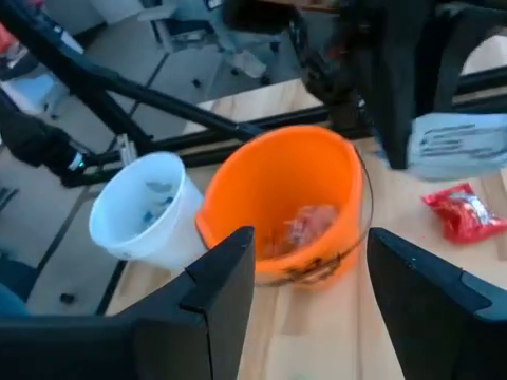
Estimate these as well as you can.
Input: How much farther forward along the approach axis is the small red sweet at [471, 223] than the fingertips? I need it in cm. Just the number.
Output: 22
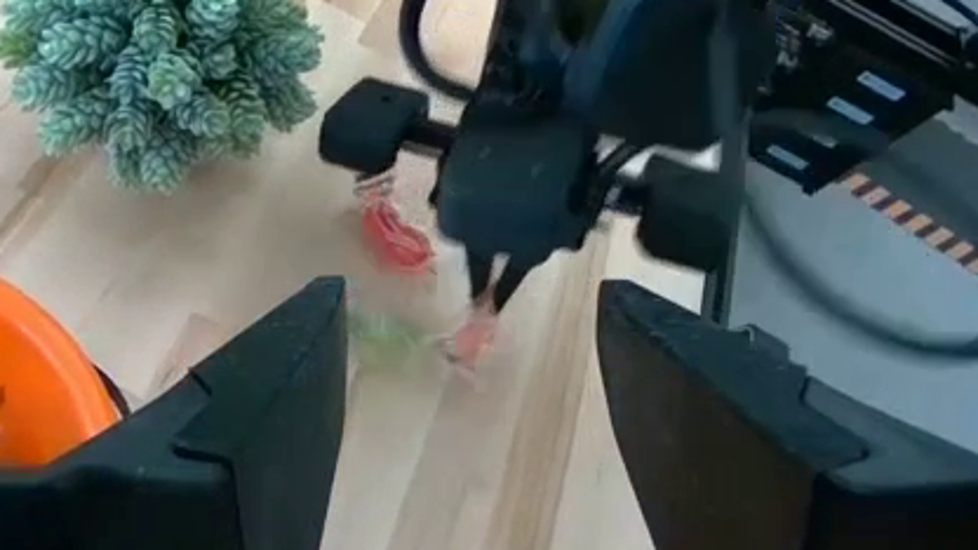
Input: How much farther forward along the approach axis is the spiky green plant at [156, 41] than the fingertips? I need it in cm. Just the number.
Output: 21
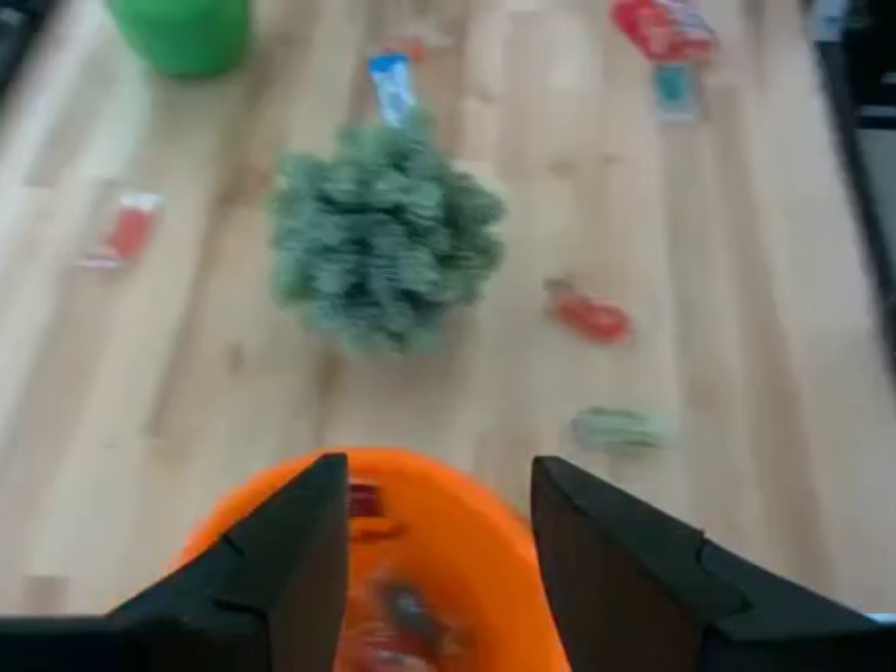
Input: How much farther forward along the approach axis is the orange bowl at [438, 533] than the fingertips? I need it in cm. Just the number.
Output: 17
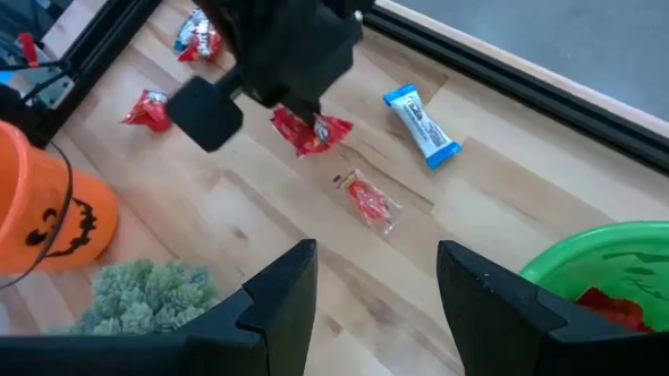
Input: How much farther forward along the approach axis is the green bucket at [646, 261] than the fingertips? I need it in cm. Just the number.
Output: 9
